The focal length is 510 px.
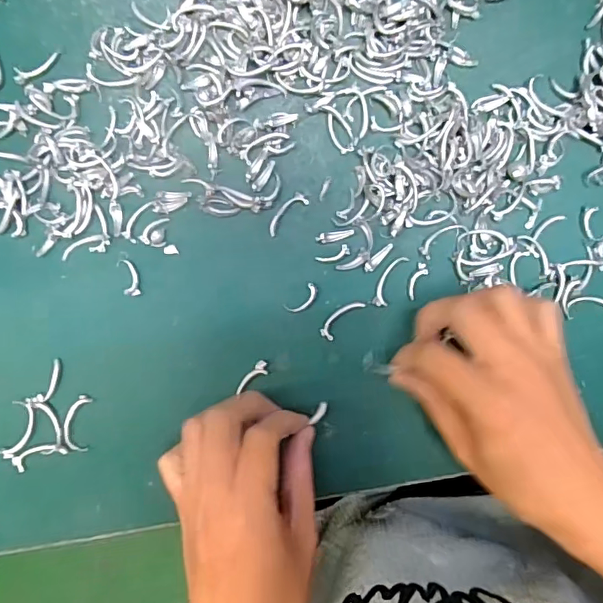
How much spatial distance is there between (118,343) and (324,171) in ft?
0.510

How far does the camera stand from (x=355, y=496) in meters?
0.397

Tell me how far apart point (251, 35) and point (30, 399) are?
9.59 inches

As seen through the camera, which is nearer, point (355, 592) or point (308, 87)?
point (355, 592)

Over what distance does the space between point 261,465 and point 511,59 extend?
0.275 m

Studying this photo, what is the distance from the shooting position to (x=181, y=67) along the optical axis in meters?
0.296

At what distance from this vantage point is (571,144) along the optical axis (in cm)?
30.2

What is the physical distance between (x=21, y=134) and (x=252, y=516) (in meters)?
0.245

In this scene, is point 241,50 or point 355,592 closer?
point 355,592

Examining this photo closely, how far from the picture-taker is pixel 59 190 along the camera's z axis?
0.291 metres

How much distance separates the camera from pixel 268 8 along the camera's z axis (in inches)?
11.63

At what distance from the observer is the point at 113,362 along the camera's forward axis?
0.292 metres

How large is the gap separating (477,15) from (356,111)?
0.307ft

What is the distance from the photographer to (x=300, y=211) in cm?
29.8

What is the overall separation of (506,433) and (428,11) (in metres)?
0.243

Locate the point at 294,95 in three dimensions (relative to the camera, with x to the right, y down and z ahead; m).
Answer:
(-0.004, -0.121, 0.300)

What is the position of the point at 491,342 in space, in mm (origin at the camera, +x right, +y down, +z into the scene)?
(91, 19, 244)

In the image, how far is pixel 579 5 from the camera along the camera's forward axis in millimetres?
310

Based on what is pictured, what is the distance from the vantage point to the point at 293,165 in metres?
0.300

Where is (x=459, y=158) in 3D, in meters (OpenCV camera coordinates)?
(0.091, -0.082, 0.294)

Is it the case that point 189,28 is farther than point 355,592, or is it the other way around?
point 189,28
